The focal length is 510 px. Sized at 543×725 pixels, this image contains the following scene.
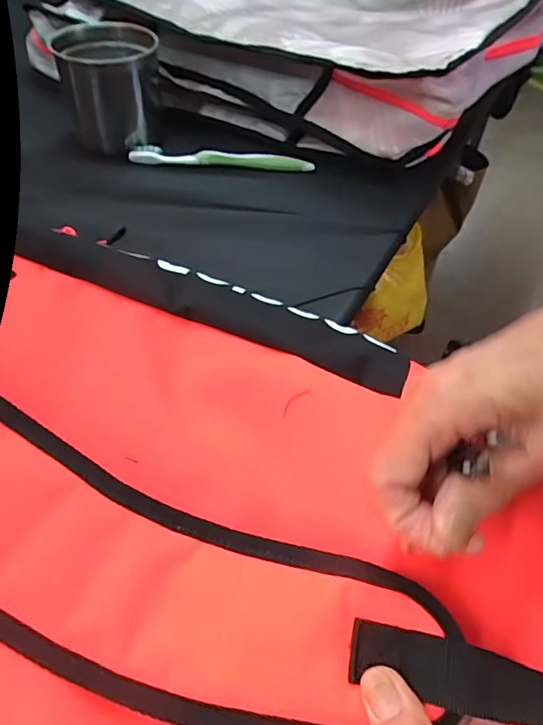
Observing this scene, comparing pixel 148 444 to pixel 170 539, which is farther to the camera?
pixel 148 444

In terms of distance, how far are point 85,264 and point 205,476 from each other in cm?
17.6

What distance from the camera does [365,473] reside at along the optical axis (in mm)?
279

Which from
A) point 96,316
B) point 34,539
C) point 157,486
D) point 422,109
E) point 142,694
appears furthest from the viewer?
point 422,109

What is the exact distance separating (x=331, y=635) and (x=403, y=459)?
0.086m

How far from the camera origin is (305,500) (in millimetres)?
278

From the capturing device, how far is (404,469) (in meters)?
0.203

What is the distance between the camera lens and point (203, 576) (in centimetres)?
23.4

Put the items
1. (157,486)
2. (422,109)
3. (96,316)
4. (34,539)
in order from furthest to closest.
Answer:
1. (422,109)
2. (96,316)
3. (157,486)
4. (34,539)

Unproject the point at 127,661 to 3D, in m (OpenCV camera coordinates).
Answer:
(-0.061, 0.127, 0.215)

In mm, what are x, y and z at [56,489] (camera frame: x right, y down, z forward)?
(-105, 61, 246)

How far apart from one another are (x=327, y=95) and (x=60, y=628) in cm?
50.3

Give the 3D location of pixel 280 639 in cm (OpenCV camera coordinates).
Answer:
(0.4, 12.0, 22.1)

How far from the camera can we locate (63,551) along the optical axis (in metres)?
0.234

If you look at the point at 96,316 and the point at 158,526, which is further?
the point at 96,316

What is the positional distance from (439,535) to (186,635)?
0.385ft

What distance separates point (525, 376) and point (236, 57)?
49.0 cm

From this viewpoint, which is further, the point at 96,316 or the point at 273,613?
the point at 96,316

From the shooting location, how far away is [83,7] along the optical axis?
22.77 inches

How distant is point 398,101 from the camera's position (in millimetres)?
475

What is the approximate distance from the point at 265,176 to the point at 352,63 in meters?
0.126

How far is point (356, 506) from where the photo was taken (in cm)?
27.5

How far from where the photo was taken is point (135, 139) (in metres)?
0.520
